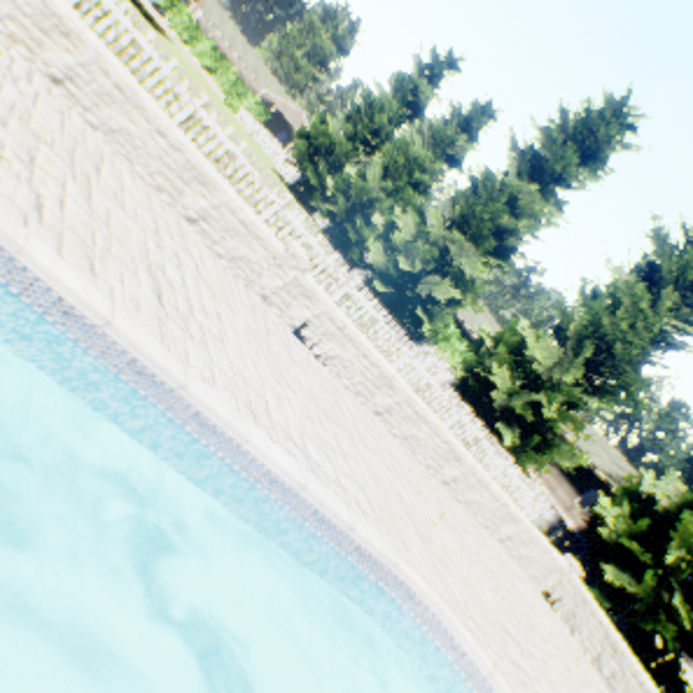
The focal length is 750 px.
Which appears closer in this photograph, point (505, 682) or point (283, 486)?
point (283, 486)

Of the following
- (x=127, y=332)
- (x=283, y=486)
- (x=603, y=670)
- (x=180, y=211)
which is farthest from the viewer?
(x=603, y=670)

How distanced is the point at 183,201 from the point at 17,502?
5.36 meters

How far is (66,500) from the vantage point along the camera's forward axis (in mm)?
6471

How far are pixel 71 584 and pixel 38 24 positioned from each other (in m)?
6.46

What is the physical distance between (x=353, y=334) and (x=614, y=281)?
41.4 ft

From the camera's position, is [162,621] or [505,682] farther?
[505,682]

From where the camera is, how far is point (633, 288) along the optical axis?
22.2 m

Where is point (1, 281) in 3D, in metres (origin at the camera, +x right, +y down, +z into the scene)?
(-2.47, -0.47, 5.33)

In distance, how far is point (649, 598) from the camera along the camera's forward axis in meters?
18.0

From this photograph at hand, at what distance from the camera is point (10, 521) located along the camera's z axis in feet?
21.1

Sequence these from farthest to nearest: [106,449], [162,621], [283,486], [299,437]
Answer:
[299,437] → [162,621] → [283,486] → [106,449]

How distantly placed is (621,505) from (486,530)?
5593 millimetres

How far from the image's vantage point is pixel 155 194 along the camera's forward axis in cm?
1028

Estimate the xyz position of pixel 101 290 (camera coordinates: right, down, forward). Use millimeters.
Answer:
(-1977, -455, 6007)

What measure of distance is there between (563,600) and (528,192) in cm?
1768

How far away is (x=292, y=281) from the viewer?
11.6 metres

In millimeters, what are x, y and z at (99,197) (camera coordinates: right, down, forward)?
(-2596, -1570, 7788)

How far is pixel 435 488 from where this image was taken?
14032mm

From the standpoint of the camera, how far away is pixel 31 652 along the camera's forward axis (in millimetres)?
6466

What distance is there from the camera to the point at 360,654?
8563 millimetres

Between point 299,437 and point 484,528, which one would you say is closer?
point 299,437

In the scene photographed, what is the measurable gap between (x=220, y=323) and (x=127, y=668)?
370 centimetres
